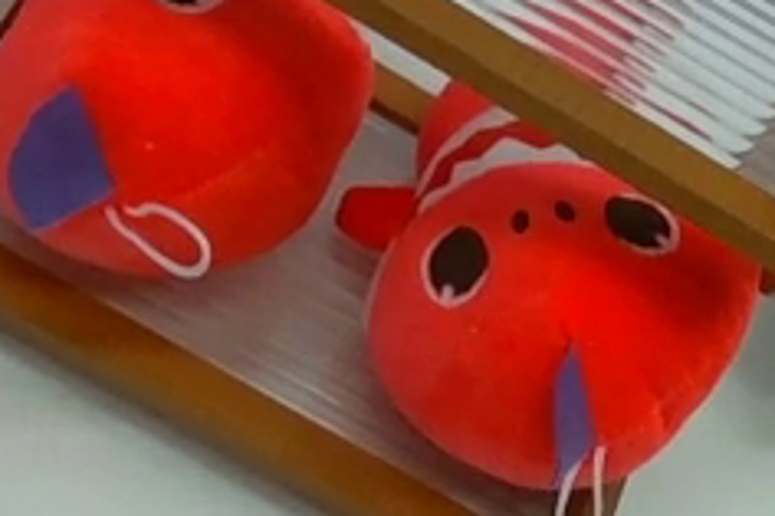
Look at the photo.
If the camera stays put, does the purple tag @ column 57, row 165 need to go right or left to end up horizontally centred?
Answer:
Right.
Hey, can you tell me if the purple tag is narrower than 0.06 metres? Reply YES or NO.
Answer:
YES.
